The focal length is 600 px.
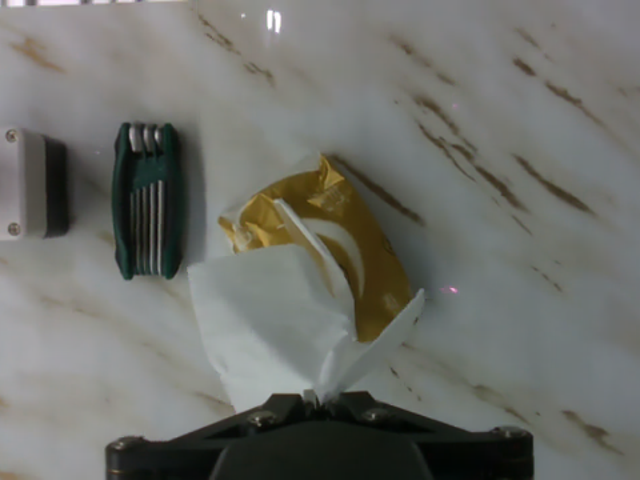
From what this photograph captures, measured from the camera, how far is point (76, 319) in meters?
0.443

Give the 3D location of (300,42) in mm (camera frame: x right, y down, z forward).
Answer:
(-14, -145, 440)

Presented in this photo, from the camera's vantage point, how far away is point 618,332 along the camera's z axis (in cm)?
44.9

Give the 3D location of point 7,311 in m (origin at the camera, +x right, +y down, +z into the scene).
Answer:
(-0.226, 0.051, 0.442)

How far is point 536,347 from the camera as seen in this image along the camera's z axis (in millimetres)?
448

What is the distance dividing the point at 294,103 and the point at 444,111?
0.111 metres

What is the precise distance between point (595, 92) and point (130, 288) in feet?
1.219

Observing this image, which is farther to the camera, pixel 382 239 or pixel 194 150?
pixel 194 150

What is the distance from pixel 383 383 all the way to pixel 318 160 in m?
0.172

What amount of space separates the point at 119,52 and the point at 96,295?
0.579 feet

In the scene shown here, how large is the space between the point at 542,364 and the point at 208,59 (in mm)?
334

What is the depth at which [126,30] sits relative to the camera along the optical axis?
1.439 feet

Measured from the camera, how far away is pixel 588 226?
1.465 ft

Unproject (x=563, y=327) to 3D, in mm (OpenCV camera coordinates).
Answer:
(182, 65, 448)

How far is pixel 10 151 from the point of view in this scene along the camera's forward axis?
0.373 meters

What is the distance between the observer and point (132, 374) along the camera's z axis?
1.459ft

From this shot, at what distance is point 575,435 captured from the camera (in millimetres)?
451

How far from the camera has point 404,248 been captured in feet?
1.459

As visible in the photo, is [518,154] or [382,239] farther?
[518,154]

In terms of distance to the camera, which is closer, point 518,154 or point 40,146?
point 40,146

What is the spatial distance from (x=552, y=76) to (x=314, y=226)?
0.216 metres
